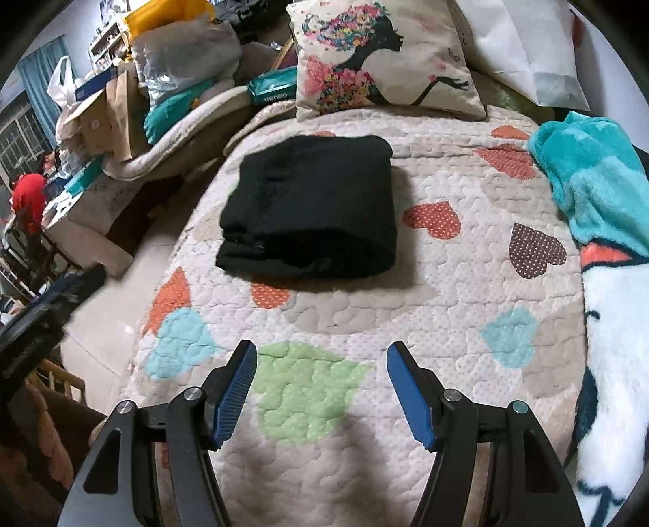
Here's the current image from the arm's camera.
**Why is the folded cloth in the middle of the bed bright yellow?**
The folded cloth is actually black, not yellow.

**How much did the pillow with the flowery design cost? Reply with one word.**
Unknown

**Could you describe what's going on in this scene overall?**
A dark folded cloth lies on a bed covered with a heart-patterned quilt, with gripper jaws reaching in from the bottom of the view. A decorated pillow and a fluffy blanket are also on the bed, while bags, boxes and other belongings are piled up in the cluttered room behind it.

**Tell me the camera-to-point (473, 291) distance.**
18.3 centimeters

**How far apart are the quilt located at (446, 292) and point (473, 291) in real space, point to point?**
2.5 centimeters

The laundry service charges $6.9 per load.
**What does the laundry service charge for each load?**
It charges $6.9 per load.

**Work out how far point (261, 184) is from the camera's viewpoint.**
24.6 centimeters

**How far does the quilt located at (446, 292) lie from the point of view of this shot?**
19.1 centimeters

